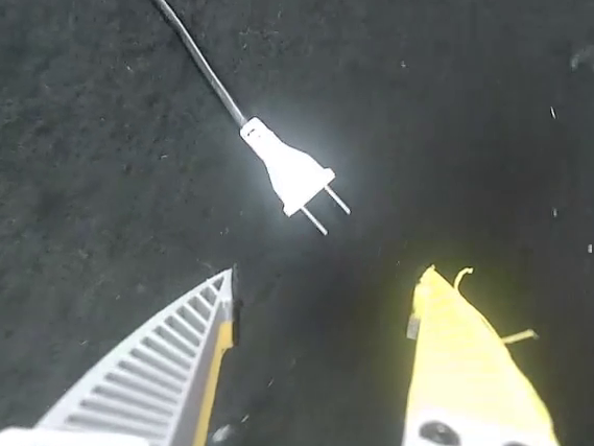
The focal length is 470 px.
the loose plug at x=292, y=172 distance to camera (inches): 8
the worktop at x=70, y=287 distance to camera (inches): 7
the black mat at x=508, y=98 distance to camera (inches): 8
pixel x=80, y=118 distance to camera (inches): 7
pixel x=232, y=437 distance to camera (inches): 7
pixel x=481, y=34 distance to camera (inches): 8
